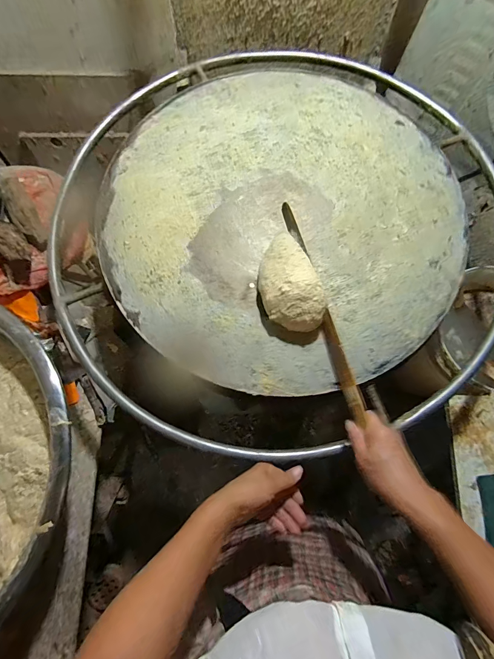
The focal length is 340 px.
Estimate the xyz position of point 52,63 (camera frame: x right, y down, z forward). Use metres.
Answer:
(-0.490, -0.670, 0.858)

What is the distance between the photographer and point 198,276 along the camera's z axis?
0.561 metres

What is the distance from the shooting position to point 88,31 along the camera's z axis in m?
0.792

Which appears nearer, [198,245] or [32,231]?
[198,245]

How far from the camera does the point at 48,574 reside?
0.626 m

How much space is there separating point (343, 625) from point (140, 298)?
475 mm

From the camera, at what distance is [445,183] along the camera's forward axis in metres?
0.612

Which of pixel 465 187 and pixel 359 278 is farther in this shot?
pixel 465 187

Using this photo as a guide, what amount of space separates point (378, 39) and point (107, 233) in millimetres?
718

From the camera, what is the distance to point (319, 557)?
568 mm

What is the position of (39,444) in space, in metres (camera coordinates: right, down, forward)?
(-0.359, 0.199, 0.588)

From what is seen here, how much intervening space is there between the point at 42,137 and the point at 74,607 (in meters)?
1.182

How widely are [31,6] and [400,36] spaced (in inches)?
32.53

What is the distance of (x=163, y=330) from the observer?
0.541m

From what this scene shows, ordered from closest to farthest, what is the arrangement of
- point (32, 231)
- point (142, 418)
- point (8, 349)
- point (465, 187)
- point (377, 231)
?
point (142, 418) → point (377, 231) → point (8, 349) → point (32, 231) → point (465, 187)

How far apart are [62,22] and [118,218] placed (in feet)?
1.897

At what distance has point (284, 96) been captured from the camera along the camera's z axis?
66.8cm

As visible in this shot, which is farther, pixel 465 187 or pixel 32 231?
pixel 465 187

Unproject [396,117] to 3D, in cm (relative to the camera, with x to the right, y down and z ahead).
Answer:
(28.9, -40.8, 65.7)

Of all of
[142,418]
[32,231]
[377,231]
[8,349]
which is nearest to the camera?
[142,418]

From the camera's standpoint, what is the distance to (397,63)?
81.2cm

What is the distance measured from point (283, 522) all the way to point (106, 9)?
1.080 m

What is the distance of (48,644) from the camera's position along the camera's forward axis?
600mm
